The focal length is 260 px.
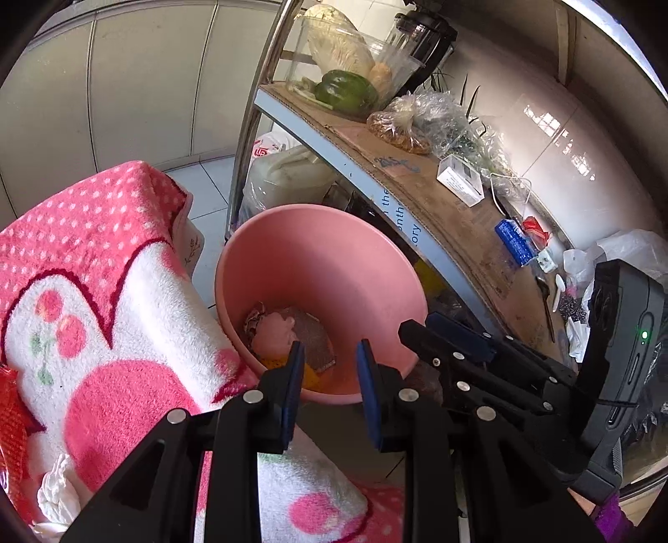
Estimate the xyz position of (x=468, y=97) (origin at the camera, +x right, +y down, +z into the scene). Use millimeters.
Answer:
(326, -449, 427)

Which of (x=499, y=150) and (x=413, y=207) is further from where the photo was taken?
(x=499, y=150)

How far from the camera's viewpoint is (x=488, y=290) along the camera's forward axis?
0.247 meters

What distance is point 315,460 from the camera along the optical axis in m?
0.129

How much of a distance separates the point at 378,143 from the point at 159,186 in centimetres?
30.1

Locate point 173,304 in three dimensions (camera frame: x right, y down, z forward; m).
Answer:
(-0.099, 0.012, 0.137)

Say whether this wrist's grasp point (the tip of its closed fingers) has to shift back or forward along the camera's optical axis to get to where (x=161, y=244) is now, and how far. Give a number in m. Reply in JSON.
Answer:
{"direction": "forward", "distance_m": 0.022}

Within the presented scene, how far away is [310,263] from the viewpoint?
36.7cm

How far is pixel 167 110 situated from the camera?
586mm

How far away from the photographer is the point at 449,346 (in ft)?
0.459

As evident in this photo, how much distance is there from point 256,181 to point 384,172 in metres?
0.303

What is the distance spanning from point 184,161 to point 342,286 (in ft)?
2.992

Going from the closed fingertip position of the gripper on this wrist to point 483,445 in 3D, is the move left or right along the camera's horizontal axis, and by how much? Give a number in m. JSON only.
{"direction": "right", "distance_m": 0.043}

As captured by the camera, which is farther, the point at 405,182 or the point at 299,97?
the point at 299,97

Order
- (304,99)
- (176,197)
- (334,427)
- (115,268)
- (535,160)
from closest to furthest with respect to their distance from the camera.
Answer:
1. (115,268)
2. (176,197)
3. (304,99)
4. (535,160)
5. (334,427)

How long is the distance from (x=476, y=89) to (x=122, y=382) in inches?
30.22

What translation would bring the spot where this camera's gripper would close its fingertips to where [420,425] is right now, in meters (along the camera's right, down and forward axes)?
(0.026, 0.006, -0.067)

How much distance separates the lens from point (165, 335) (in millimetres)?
130

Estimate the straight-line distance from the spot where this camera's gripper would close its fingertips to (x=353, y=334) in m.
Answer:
0.286

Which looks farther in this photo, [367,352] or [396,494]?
[396,494]

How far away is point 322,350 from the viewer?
430 mm

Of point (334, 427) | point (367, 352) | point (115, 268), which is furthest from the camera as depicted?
point (334, 427)

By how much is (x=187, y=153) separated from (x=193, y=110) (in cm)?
19.4

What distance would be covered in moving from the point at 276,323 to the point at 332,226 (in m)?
0.152

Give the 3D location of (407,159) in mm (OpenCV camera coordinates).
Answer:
(110, -184, 334)

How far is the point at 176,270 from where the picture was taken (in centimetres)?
15.2

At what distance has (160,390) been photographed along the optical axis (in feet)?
0.388
